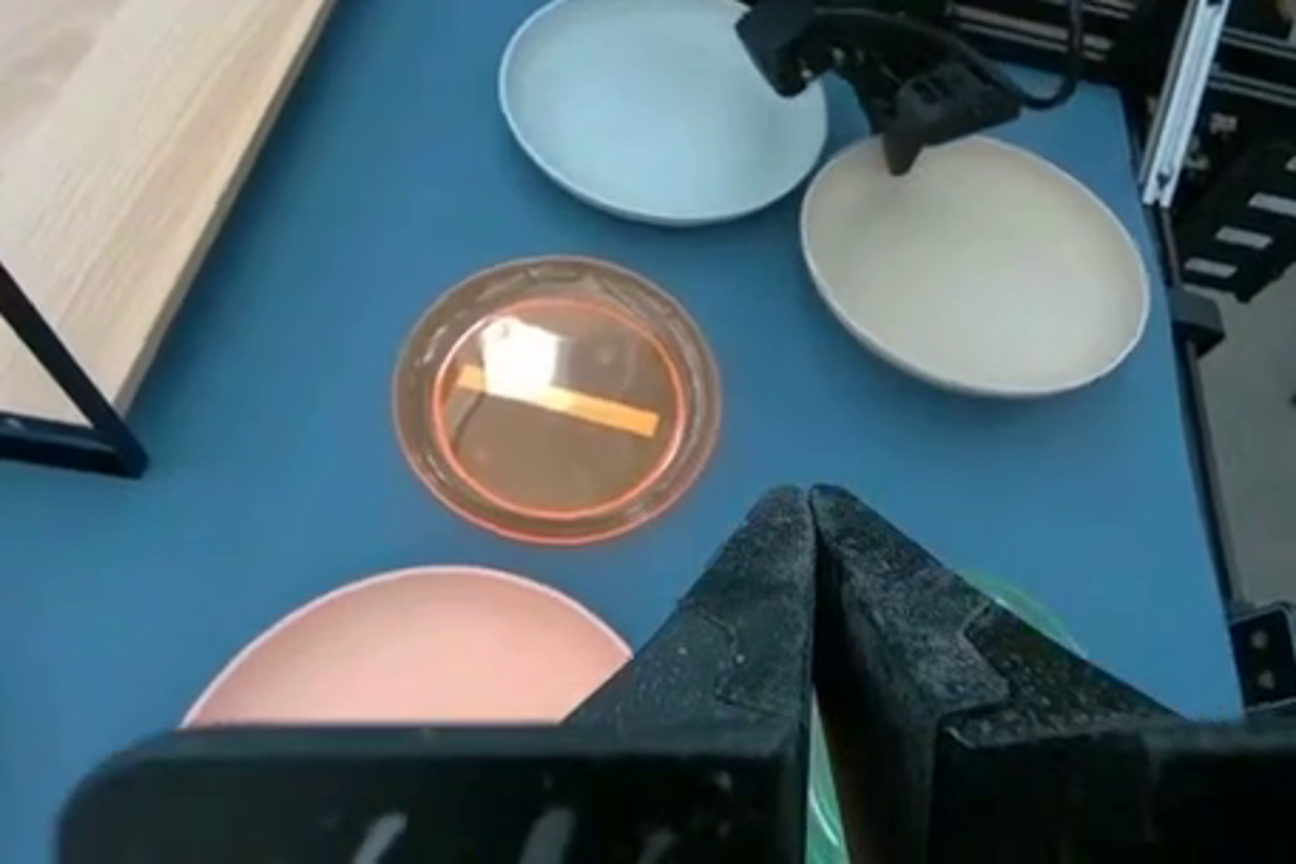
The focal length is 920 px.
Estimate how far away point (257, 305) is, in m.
0.456
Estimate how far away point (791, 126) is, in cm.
57.0
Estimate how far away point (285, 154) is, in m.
0.504
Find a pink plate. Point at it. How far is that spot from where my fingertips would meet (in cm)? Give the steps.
Where the fingertips would meet: at (818, 521), depth ≈ 11.0 cm
Pink plate: at (444, 640), depth ≈ 38.9 cm
Forward = object depth − fingertip depth = 38.9 − 11.0 = 27.9 cm
Right of the fingertips ≈ -13.2 cm
Down from the fingertips ≈ 10.0 cm
Straight-line distance = √(forward² + right² + down²) = √(27.9² + (-13.2)² + 10.0²) = 32.4 cm
